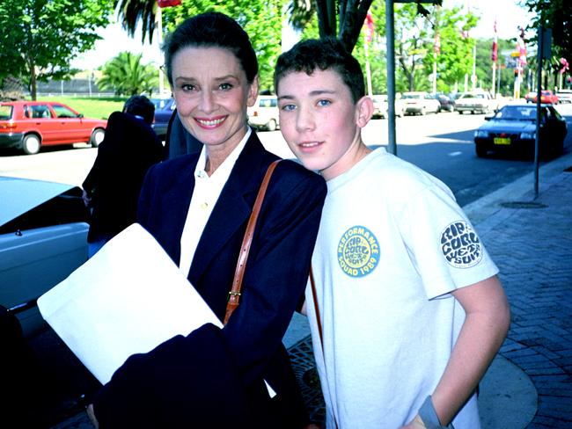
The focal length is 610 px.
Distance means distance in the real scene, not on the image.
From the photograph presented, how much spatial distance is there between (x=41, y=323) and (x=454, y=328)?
354 centimetres

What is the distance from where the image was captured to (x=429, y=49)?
57.2 metres

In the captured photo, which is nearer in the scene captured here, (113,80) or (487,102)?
(487,102)

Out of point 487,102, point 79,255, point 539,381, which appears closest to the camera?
point 539,381

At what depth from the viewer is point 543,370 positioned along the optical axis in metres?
4.07

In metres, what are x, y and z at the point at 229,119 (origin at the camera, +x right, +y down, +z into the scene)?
(-0.16, -0.27, 1.72)

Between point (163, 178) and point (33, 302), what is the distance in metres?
2.92

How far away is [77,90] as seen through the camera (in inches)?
2694

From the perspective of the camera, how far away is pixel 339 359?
1.59m

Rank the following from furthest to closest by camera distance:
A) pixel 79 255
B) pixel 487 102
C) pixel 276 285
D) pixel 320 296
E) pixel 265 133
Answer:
1. pixel 487 102
2. pixel 265 133
3. pixel 79 255
4. pixel 320 296
5. pixel 276 285

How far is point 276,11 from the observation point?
34.6 meters

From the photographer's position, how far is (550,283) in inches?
236

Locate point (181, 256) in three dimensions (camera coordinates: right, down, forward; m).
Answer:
(-0.28, 0.11, 1.64)

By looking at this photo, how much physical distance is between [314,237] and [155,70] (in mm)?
55416

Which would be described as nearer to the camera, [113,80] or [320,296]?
[320,296]

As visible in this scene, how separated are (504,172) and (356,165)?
1458 centimetres

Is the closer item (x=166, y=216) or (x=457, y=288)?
(x=457, y=288)

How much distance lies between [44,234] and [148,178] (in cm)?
288

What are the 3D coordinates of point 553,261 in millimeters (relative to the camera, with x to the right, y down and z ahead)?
(3010, 529, 6844)

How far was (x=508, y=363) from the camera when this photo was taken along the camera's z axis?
4.20 m

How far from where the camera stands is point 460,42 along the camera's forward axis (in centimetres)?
6125

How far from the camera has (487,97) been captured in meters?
45.2

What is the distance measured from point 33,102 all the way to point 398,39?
3958cm
